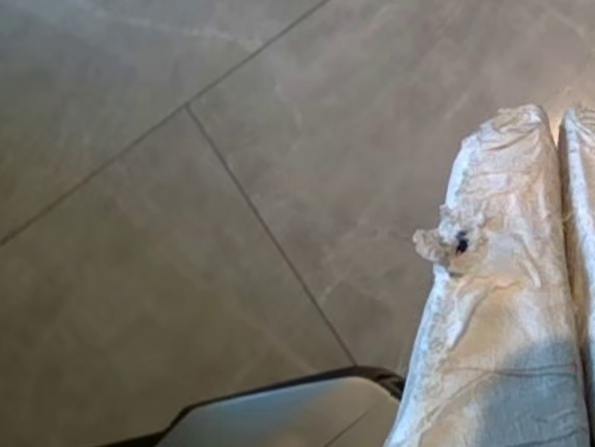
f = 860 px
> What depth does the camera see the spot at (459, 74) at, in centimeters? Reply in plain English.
That's 89.3 centimeters.
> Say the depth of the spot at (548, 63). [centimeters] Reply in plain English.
86.2 centimeters, roughly.
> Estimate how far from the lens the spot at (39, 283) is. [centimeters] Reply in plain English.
It's about 103.0 centimeters away.
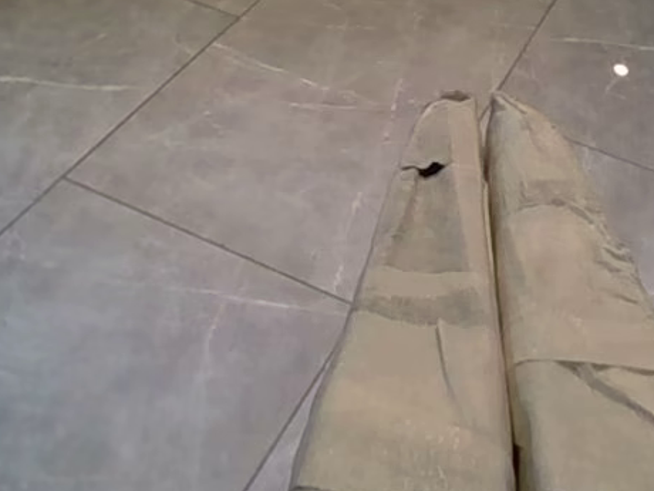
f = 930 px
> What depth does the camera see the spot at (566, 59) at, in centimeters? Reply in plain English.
That's 138.1 centimeters.
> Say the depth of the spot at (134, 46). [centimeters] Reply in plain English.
133.0 centimeters, roughly.
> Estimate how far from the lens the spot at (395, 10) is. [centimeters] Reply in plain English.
It's about 143.4 centimeters away.
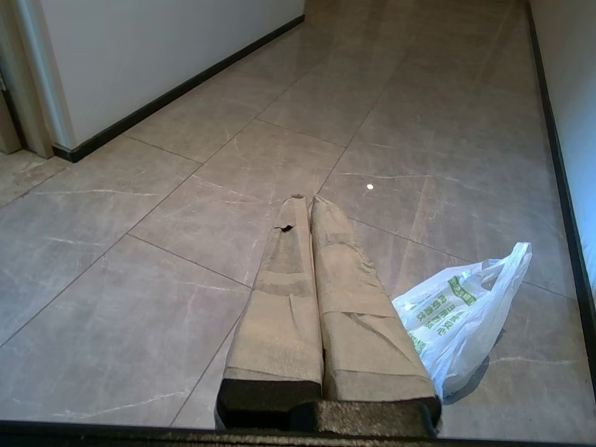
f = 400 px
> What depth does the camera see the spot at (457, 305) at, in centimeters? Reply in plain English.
That's 86.0 centimeters.
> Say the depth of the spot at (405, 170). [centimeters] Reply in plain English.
155.6 centimeters, roughly.
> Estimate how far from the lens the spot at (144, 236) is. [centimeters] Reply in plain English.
It's about 109.1 centimeters away.
